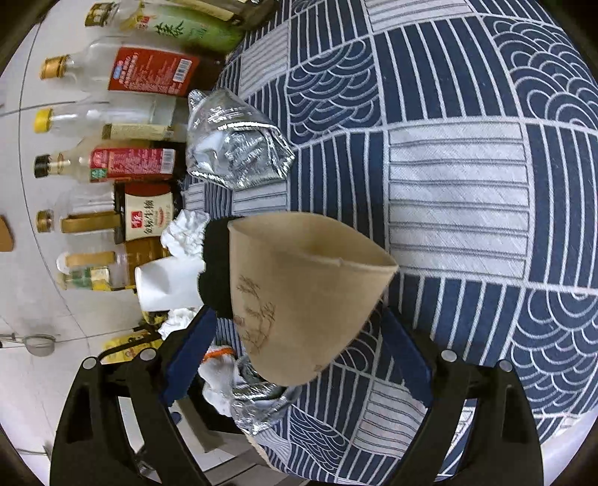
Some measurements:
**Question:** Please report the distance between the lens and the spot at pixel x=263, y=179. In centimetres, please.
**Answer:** 16.3 cm

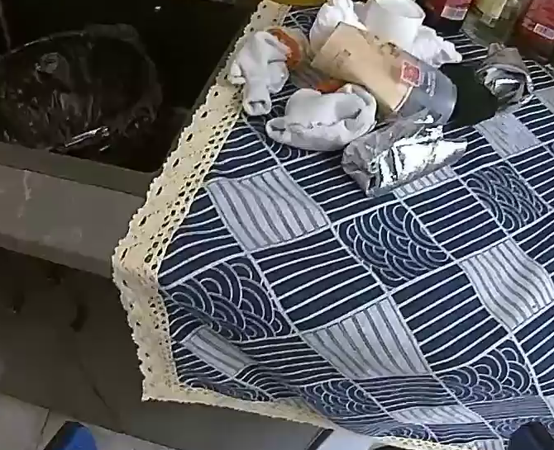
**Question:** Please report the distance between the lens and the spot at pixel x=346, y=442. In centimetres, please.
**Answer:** 67.6 cm

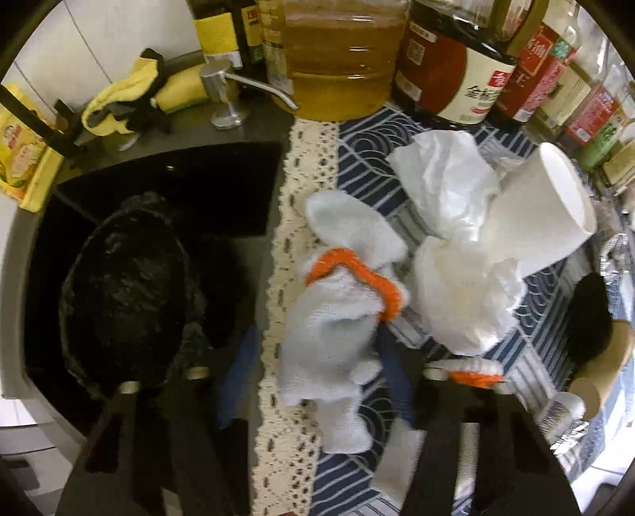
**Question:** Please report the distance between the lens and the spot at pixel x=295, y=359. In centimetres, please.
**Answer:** 10.1 cm

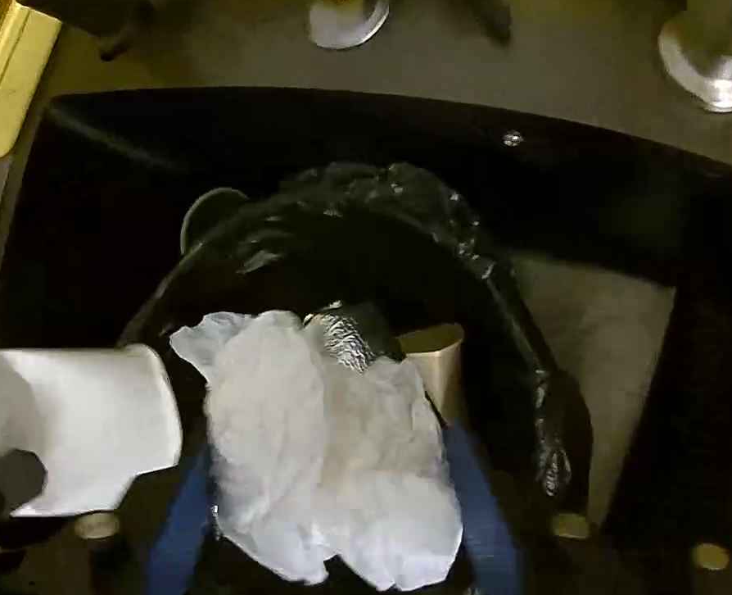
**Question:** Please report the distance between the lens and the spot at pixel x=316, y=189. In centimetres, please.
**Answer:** 24.4 cm

